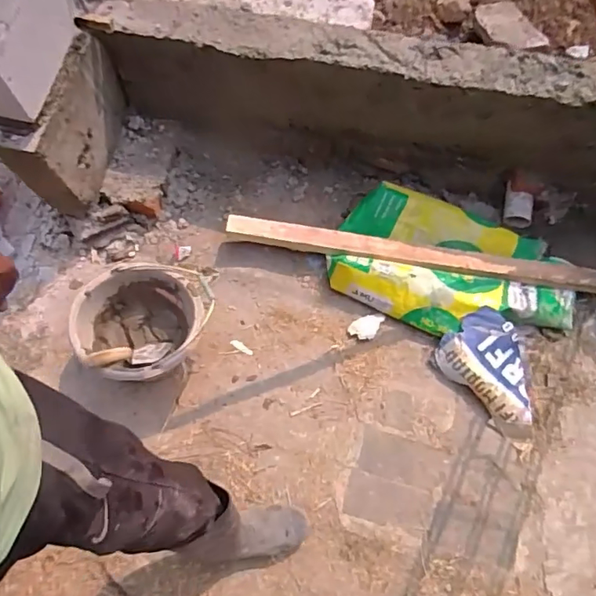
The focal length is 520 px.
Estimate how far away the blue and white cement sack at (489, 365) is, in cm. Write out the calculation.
Edges: (438, 344), (531, 435)
Physical size ≈ 32.3 cm
Size in pixels = sqrt((531 - 438)^2 + (435 - 344)^2) = 130 px
Depth = focal length * physical size / size in pixels = 520 * 32.3 / 130 = 129.2 cm
